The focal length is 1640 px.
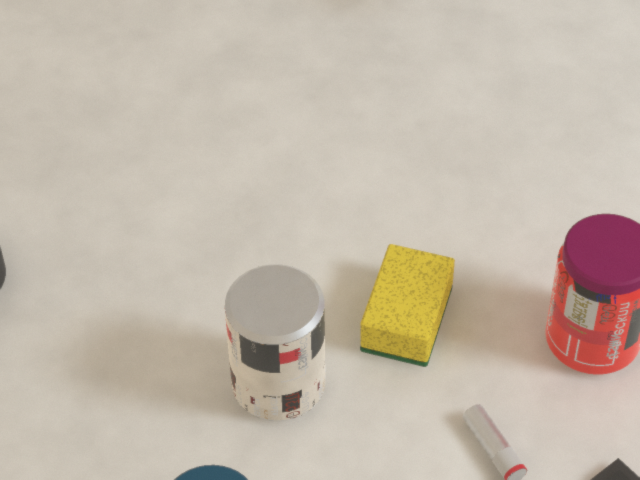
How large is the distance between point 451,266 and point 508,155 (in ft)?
0.559

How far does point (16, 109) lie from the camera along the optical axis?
1488 mm

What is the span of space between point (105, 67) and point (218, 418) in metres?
0.406

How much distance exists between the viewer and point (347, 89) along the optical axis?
1501 millimetres

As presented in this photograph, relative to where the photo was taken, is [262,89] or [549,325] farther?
[262,89]

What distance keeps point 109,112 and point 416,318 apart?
37.7 centimetres

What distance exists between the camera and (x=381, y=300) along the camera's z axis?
4.257 feet

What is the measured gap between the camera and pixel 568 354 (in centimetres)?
128.4

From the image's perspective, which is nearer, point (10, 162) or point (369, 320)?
point (369, 320)

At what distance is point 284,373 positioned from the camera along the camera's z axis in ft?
4.000

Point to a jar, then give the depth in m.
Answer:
(597, 295), 1.220 m

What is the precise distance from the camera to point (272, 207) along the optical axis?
1.411m

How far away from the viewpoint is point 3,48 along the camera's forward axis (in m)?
1.539

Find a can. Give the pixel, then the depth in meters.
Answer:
(276,341), 1.189 meters

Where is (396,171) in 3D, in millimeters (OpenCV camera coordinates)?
(67, -60, 1436)

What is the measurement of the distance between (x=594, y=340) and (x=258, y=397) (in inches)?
10.28

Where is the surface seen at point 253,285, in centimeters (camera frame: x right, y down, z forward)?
(-4.9, 3.4, 121.8)

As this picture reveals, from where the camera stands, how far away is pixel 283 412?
49.58 inches
